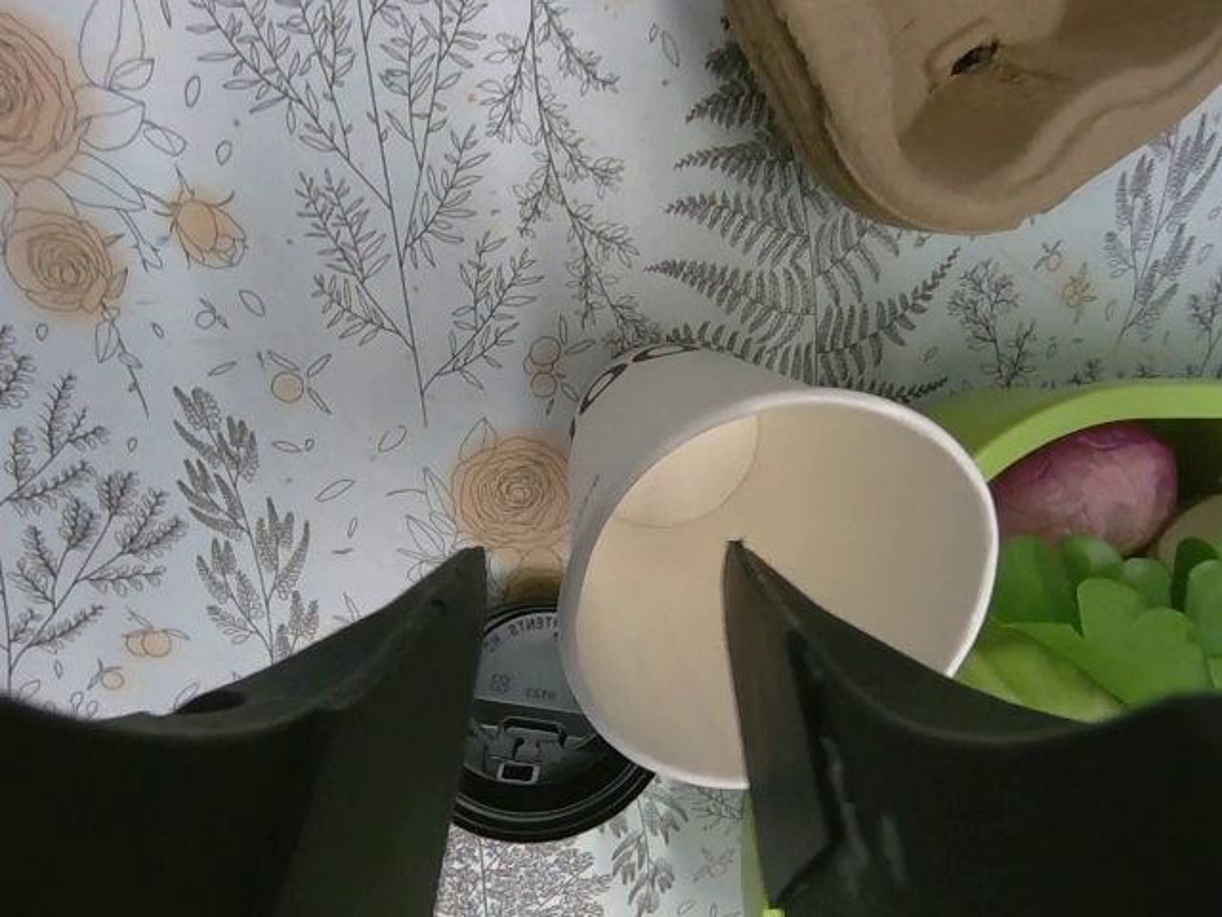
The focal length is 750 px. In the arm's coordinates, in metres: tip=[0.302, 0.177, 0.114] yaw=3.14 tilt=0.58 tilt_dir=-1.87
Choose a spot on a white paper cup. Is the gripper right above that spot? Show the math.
White paper cup: pixel (841, 518)
Where the gripper would land: (552, 431)
Offset right in the picture ≈ 0.067 m
Offset up in the picture ≈ -0.008 m
Picture right, in the arm's axes = (cos(yaw), sin(yaw)) = (cos(3.14), sin(3.14)) = (-1.000, 0.002)
Picture up, in the arm's axes = (-sin(yaw), cos(yaw)) = (-0.002, -1.000)
Move = offset right × picture right + offset up × picture up = 0.067 × (-1.000, 0.002) + (-0.008) × (-0.002, -1.000) = (-0.067, 0.008) m
Goal = tip + move = (0.302, 0.177) + (-0.067, 0.008) = (0.235, 0.185) m
Distance to move = √((-0.067)² + 0.008²) = 0.067 m
Lined up (within 0.02 m)? 0.067 ≥ 0.02, so no
